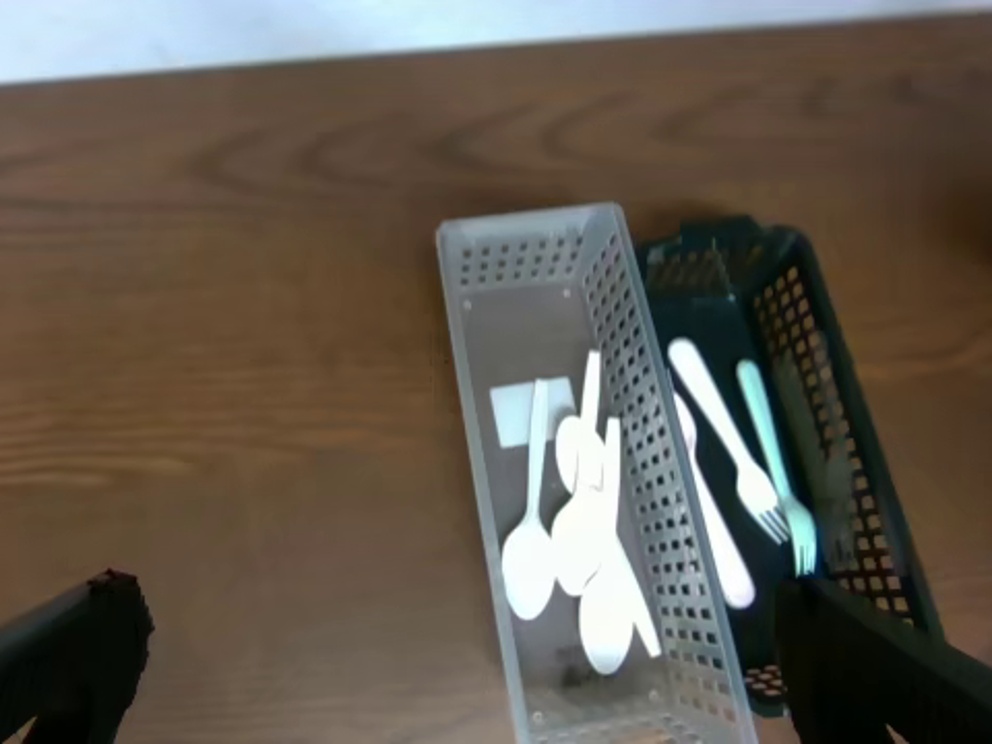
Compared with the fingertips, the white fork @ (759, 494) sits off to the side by twenty-two centimetres right.
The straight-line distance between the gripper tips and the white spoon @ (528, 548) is thirty-eight centimetres.
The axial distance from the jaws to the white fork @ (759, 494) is thirty-two centimetres.
